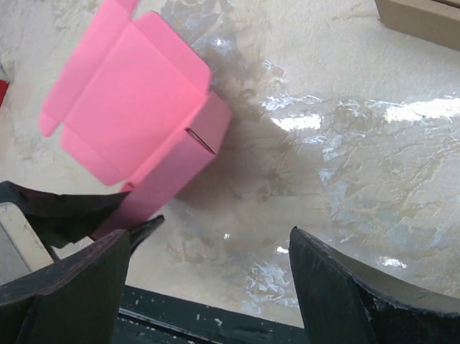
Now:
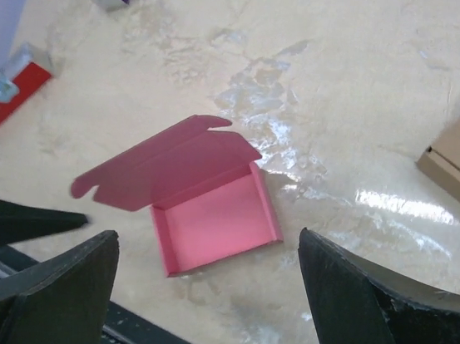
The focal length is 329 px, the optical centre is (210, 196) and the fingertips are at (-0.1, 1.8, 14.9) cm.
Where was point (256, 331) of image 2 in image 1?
[259, 272]
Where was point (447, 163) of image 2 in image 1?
out of view
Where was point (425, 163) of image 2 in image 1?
[383, 10]
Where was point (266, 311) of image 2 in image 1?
[263, 249]
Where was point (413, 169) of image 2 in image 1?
[379, 28]
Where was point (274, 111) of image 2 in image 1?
[212, 28]
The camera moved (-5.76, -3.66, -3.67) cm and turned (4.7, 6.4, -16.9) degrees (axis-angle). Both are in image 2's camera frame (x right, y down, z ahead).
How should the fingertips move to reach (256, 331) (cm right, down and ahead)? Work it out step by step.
Match in image 1: (259, 272)
Lens distortion: small
Corrected for the turn = (259, 272) rotated by (-4.7, -6.4, 16.9) degrees = (195, 306)
Shift in x = 195 - 256 = -61 px
Pixels from centre = 195 - 210 = -15 px
Depth = (focal length * move right - pixels from centre * move ahead) / shift = (329 * (-5.76) - (-15) * (-3.67)) / (-61) = (-1895.04 - 55.05) / (-61) = -1950.09 / (-61) = 32.0 cm
Right of the camera = (x - centre x) * depth / focal length = (256 - 210) * 32.0 / 329 = 4.5 cm
Down from the camera = (y - centre y) * depth / focal length = (331 - 196) * 32.0 / 329 = 13.1 cm
Offset = (right, down, depth) - fingertips = (4.5, 13.1, 32.0) - (-0.1, 1.8, 14.9) = (4.6, 11.3, 17.1) cm
If I closed now, would that point be between the fingertips? no
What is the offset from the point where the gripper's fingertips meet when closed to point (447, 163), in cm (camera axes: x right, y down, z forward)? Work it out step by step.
Match in image 1: out of view, so can't triangulate
Estimated depth ≈ 22.0 cm
Right of the camera ≈ 16.2 cm
Down from the camera ≈ -2.3 cm
Offset = (right, down, depth) - fingertips = (16.2, -2.3, 22.0) - (-0.1, 1.8, 14.9) = (16.3, -4.1, 7.1) cm
If I closed now, would that point be between the fingertips? no
